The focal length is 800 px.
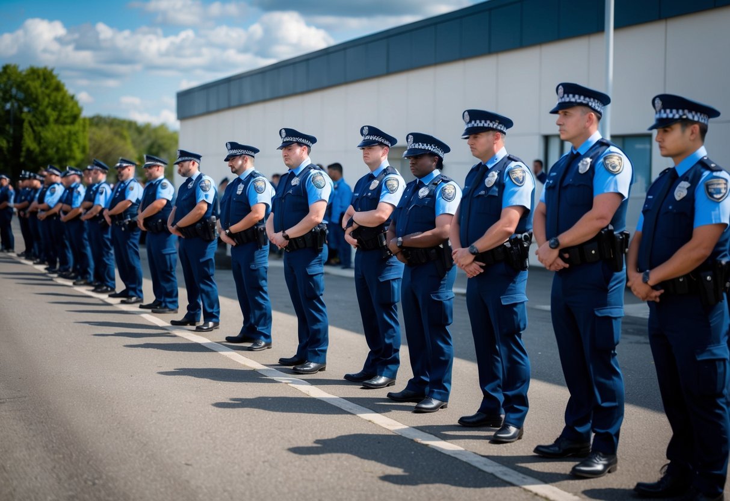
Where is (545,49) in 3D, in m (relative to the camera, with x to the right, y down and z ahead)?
(4.12, -4.58, 18.22)

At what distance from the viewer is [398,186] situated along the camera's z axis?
680 cm

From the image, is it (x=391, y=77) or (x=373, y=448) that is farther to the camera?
(x=391, y=77)

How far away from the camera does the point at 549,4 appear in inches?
708

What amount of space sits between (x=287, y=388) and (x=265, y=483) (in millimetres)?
2361

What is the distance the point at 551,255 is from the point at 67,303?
900 centimetres

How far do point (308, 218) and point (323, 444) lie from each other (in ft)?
9.26

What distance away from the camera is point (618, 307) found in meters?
4.68

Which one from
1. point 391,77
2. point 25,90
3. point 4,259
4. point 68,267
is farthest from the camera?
point 25,90

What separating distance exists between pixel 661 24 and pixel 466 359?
10.5m

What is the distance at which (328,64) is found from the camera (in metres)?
26.5

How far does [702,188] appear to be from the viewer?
411 cm

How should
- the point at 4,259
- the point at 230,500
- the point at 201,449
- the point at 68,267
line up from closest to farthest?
the point at 230,500
the point at 201,449
the point at 68,267
the point at 4,259

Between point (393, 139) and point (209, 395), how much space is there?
2.71 m

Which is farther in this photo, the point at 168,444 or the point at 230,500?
the point at 168,444

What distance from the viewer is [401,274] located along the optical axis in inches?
276

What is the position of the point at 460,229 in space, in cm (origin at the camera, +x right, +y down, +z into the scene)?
(67, -15, 560)

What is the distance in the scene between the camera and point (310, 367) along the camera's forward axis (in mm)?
7348

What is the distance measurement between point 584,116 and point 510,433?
2.08 metres

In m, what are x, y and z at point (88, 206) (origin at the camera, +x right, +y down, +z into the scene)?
(-4.94, -0.78, 14.23)

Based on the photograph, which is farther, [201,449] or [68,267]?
[68,267]

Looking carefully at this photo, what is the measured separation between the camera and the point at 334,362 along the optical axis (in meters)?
7.95

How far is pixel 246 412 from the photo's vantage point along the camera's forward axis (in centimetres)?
587
